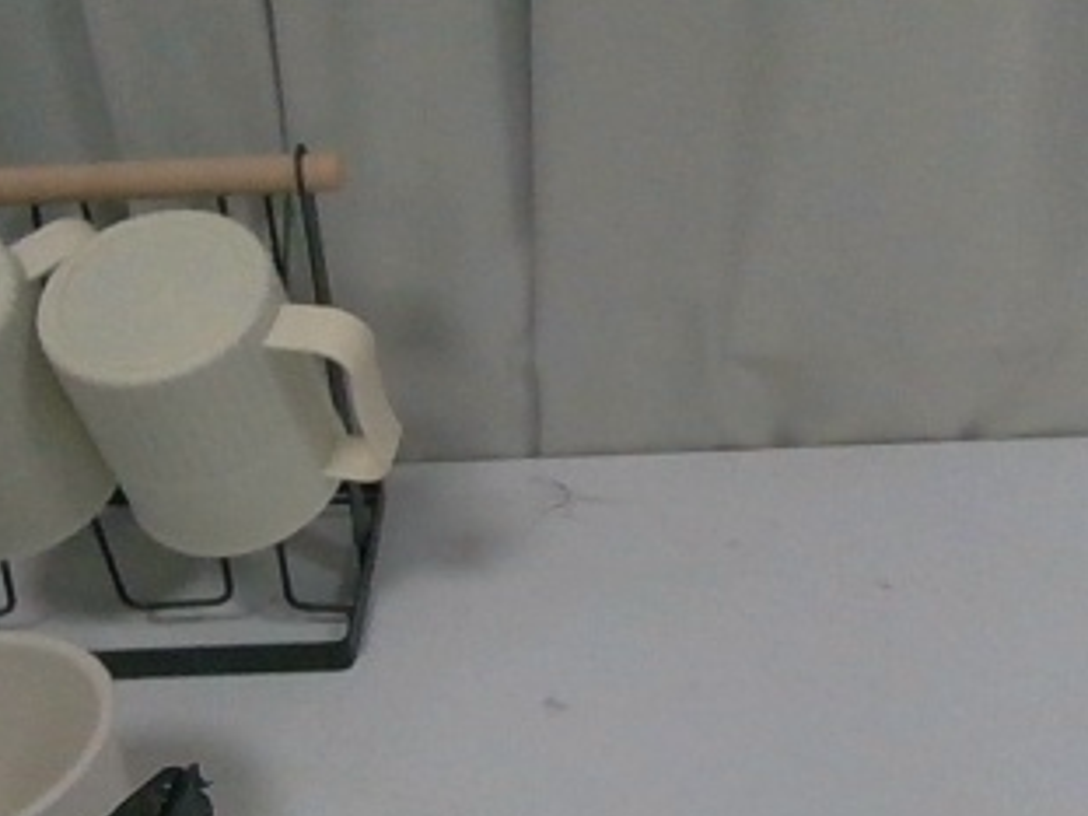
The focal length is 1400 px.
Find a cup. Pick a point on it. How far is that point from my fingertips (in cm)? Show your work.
Where the fingertips would meet: pixel (716, 774), depth: about 10.0 cm
Cup: pixel (190, 365), depth: about 42.2 cm
Forward = object depth - fingertip depth = 42.2 - 10.0 = 32.2 cm
Right of the fingertips: about -13.4 cm
Down from the fingertips: about -5.2 cm
Straight-line distance = sqrt(forward^2 + right^2 + down^2) = sqrt(32.2^2 + (-13.4)^2 + (-5.2)^2) = 35.3 cm
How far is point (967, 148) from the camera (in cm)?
56.2
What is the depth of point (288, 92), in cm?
52.5
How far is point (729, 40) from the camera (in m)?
0.527
